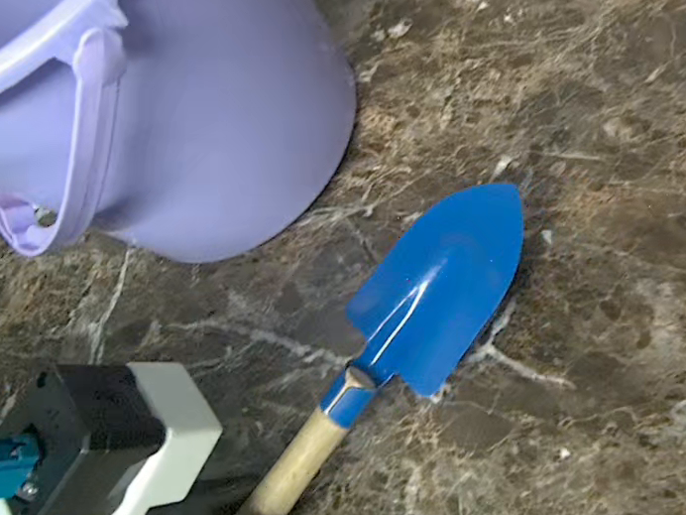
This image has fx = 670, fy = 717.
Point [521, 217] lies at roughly 305 mm from the camera.
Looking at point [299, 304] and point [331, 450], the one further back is point [299, 304].
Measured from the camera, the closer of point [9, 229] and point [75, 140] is point [75, 140].
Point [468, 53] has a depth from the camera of 392 mm.
